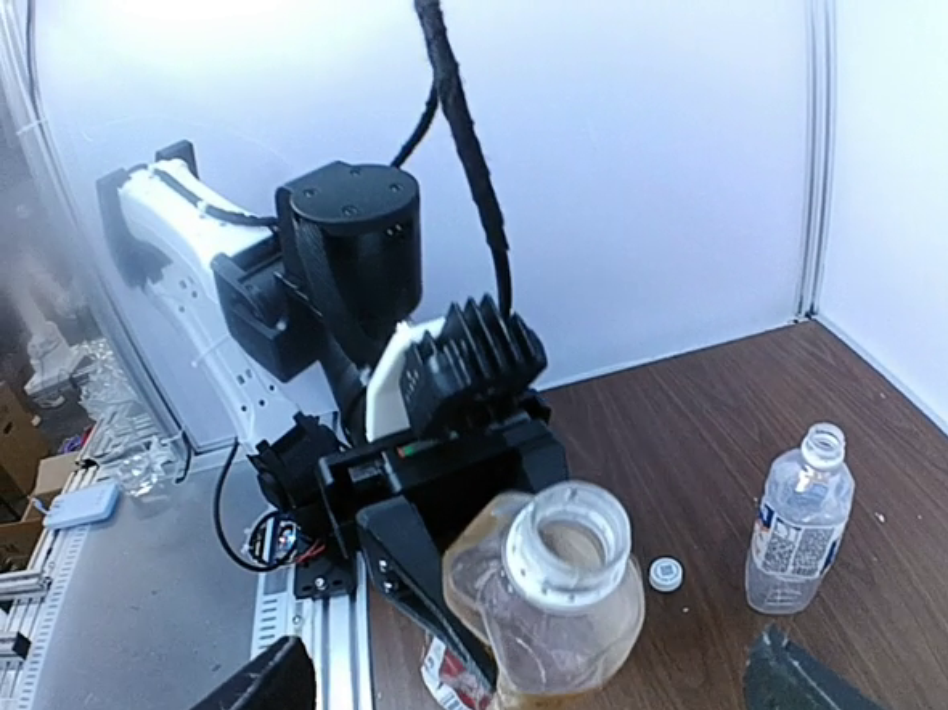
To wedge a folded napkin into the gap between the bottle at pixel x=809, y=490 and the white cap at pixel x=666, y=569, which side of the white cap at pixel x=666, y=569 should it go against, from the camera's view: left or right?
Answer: Right.
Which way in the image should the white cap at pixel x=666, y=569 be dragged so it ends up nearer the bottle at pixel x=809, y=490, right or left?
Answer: Right.
